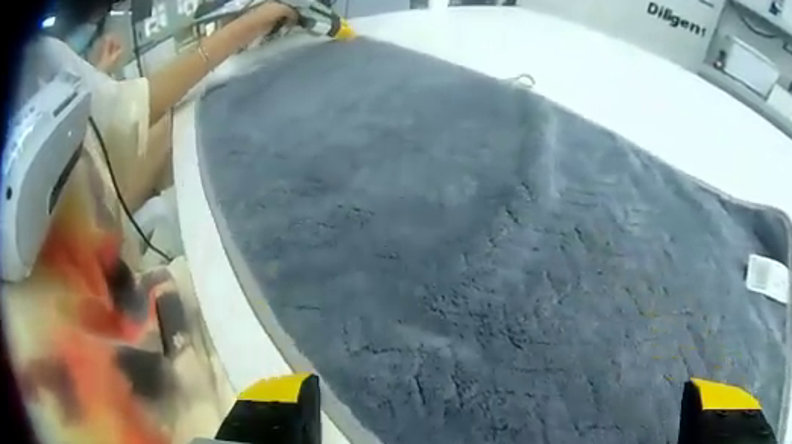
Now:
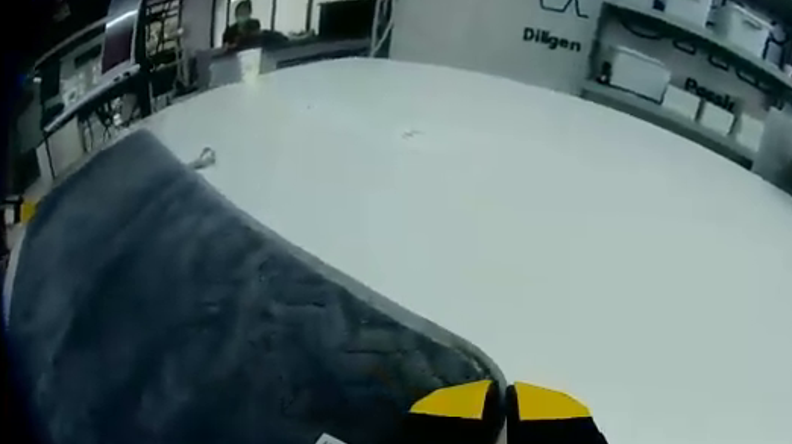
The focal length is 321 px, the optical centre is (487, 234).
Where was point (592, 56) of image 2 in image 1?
[711, 42]
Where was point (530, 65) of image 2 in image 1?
[652, 38]
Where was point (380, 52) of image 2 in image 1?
[509, 1]
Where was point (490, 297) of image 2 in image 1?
[722, 180]
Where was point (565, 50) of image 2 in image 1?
[685, 31]
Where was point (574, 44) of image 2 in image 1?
[693, 27]
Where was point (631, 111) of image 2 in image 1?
[742, 100]
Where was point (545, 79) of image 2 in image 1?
[665, 53]
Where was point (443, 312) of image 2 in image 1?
[710, 179]
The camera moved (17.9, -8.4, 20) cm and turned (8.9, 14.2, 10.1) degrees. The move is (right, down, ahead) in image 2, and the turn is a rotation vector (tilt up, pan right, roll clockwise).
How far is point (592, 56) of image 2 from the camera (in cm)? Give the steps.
Match in image 1: (711, 42)
Lens distortion: too large to triangulate
Depth by eye ≈ 198.9 cm
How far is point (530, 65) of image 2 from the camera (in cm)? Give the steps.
Match in image 1: (652, 38)
Lens distortion: too large to triangulate
Depth by eye ≈ 227.2 cm
